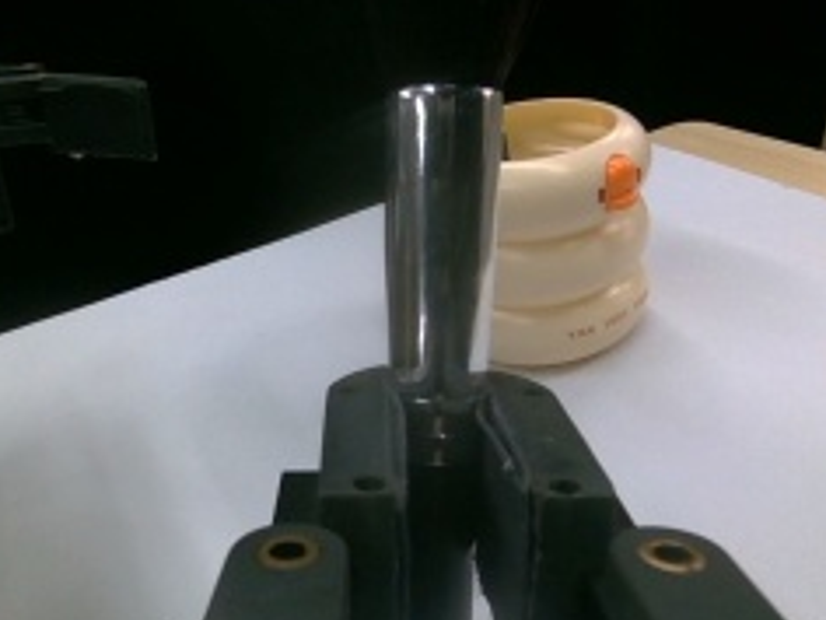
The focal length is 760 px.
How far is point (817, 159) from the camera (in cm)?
51.9
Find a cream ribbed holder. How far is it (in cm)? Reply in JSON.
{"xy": [572, 288], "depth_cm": 32.3}
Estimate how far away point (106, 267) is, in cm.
84.4
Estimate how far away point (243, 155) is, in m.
0.854
